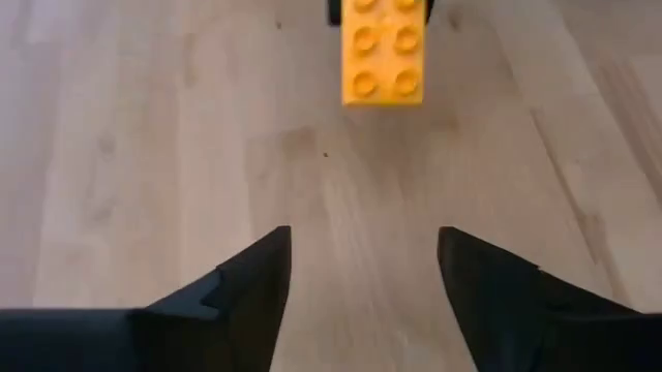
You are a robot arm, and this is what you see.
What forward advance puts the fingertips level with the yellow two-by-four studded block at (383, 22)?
42 mm
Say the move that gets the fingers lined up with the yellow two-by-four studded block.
8 mm to the right; 71 mm up
